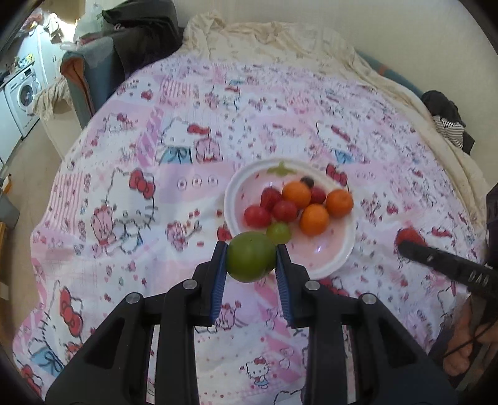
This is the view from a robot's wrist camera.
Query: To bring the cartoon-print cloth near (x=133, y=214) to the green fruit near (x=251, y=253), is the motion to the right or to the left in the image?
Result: Right.
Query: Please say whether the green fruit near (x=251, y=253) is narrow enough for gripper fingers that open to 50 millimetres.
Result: Yes.
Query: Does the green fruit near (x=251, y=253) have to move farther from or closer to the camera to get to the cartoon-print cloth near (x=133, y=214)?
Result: Farther.
